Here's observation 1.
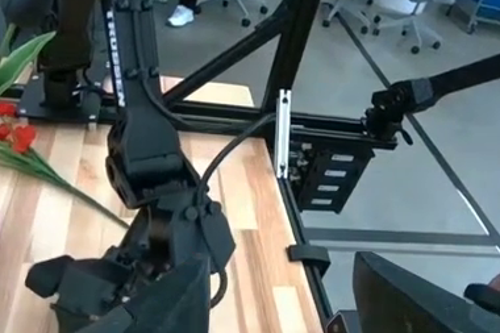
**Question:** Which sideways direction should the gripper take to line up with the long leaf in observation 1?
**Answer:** left

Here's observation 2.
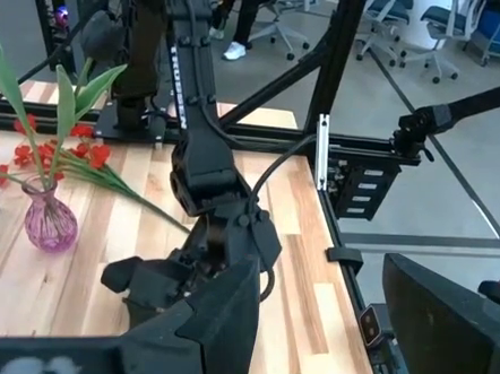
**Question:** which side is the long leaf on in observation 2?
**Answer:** left

